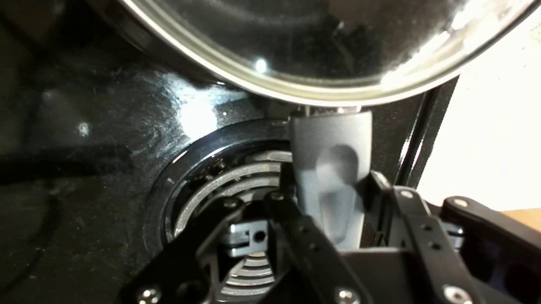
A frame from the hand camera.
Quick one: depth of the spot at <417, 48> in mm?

119 mm

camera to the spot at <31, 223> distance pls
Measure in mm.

214 mm

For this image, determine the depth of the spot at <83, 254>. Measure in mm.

236 mm

